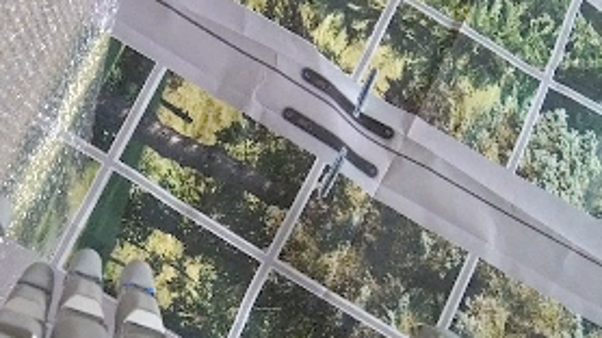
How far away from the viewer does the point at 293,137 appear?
1.810 feet

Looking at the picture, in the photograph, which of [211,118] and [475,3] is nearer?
[211,118]

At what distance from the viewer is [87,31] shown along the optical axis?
1.587ft

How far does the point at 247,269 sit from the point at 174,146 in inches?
5.81

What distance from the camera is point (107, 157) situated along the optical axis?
0.477m

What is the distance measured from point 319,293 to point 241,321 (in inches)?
3.48

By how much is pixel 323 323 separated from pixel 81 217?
0.916 ft

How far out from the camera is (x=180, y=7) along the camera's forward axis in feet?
1.766

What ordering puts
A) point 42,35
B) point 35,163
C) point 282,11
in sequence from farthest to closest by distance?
point 282,11, point 35,163, point 42,35

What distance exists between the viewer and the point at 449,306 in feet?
1.900

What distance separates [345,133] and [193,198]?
7.20 inches

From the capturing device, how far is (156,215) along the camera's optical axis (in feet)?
1.600

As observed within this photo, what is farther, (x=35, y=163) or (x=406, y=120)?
(x=406, y=120)

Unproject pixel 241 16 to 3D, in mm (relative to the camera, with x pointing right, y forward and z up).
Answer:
(-71, 559, 155)

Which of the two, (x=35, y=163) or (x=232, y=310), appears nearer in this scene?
(x=35, y=163)

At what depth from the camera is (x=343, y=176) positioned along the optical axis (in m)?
0.564

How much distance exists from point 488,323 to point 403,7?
34.4cm

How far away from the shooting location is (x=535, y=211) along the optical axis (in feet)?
2.065

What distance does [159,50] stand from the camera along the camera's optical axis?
0.521m

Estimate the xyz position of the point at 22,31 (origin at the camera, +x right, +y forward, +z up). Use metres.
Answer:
(-0.189, 0.305, 0.089)

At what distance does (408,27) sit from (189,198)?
31.8cm

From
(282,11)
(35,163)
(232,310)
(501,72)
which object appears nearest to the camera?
(35,163)

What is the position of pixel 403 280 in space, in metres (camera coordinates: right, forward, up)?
(0.105, 0.569, -0.115)
